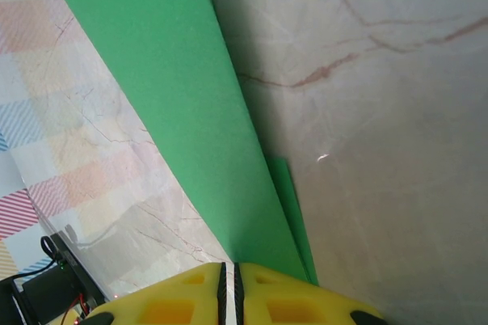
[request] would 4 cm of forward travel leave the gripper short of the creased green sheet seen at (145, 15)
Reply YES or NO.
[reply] NO.
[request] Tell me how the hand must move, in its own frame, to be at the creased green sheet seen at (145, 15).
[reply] Shift 2.1 cm left, 7.0 cm up and 1.6 cm forward.
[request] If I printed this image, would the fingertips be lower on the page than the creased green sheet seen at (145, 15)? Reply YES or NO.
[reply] YES.
